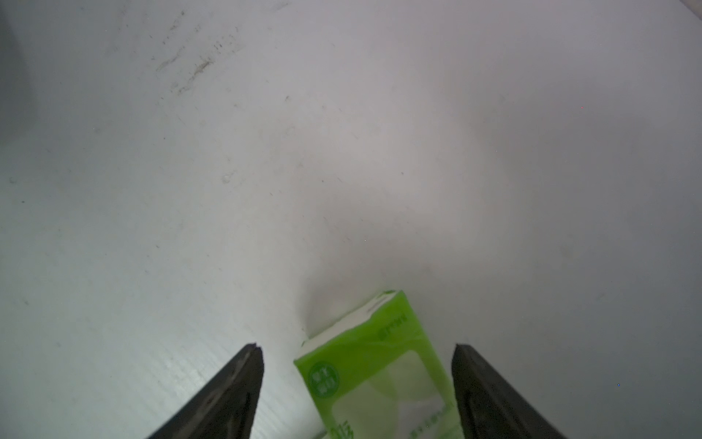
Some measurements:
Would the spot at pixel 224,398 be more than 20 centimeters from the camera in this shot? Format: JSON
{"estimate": false}
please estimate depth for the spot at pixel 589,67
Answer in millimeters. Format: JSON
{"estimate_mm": 155}
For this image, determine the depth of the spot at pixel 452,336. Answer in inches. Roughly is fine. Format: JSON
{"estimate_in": 5}
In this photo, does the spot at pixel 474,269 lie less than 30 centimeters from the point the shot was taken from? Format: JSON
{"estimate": true}
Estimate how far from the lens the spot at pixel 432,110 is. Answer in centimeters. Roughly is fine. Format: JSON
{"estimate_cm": 14}
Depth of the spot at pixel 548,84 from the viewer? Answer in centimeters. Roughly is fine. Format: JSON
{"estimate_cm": 15}
